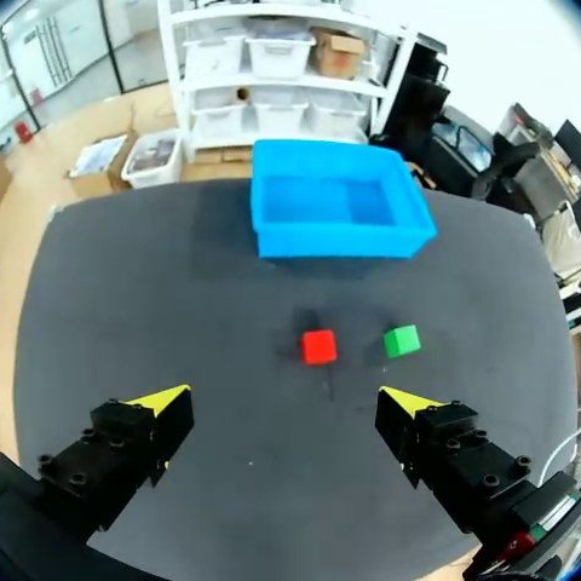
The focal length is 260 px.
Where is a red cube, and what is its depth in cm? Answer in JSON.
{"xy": [320, 349], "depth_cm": 25.6}
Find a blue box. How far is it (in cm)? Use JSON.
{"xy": [340, 240], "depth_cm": 29.2}
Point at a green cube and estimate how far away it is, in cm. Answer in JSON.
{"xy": [403, 340], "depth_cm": 26.7}
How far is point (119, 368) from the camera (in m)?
0.249
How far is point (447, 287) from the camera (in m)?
0.333
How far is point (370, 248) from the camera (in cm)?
31.2
